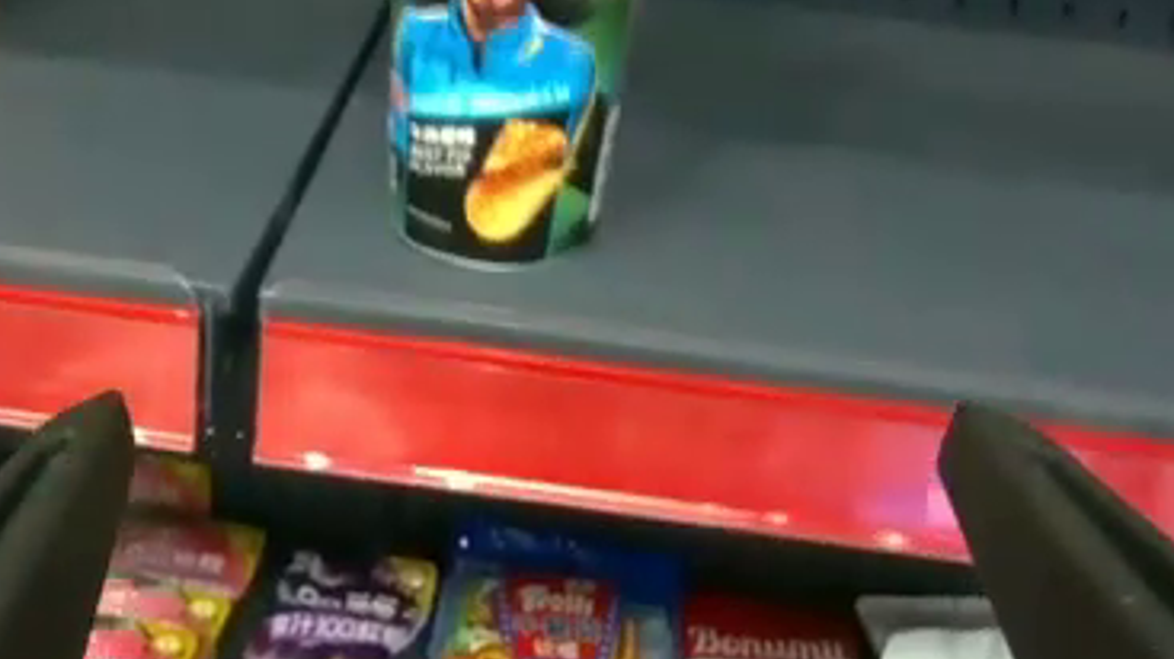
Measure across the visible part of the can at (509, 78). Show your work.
Physical span ≈ 6.1 cm
Edges: (391, 78), (622, 78)
Span in the image = 622 − 391 = 231 px
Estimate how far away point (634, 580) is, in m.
0.71
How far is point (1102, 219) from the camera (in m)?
0.36
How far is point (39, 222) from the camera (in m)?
0.30
